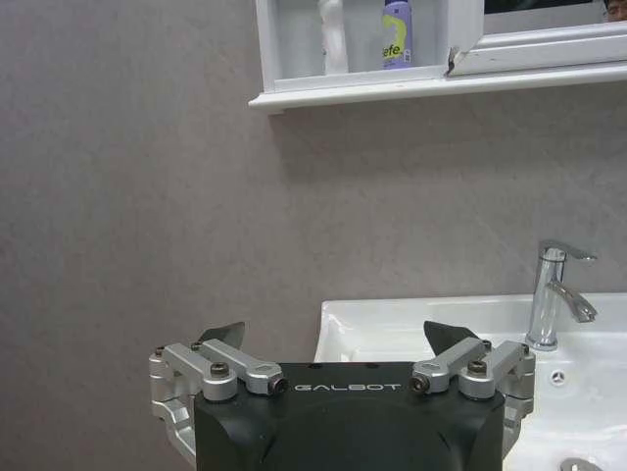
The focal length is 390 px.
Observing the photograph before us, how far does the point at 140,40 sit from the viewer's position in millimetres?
703

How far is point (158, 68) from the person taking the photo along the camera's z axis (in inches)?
28.05

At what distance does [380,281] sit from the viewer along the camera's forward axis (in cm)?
76.4

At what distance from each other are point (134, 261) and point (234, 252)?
222 millimetres

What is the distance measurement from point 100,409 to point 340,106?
0.891 m

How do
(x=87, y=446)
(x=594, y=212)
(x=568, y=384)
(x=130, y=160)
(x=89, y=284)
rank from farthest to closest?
(x=87, y=446) > (x=89, y=284) > (x=130, y=160) > (x=594, y=212) > (x=568, y=384)

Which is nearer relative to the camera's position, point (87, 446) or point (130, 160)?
point (130, 160)

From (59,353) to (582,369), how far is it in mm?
1076

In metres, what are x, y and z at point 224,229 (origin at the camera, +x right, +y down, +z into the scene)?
(-0.181, -0.022, 0.773)

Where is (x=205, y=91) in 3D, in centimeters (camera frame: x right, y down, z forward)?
(-20.4, -27.6, 71.4)

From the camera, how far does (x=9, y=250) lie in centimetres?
84.1

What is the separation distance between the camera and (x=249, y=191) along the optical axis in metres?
0.749

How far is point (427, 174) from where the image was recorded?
2.314 ft

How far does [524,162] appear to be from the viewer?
68.3 cm

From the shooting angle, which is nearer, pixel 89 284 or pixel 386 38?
pixel 386 38

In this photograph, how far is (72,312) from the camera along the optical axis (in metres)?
0.862

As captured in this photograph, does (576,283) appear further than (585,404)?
Yes

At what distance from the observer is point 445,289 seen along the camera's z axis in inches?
29.73

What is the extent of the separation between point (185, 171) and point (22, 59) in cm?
37.6

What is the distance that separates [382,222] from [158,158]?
0.454 meters

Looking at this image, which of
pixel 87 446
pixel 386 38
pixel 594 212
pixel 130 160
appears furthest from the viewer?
pixel 87 446

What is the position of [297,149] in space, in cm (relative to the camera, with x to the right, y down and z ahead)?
(-3.3, -16.9, 71.9)

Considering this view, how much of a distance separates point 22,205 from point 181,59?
1.540 ft
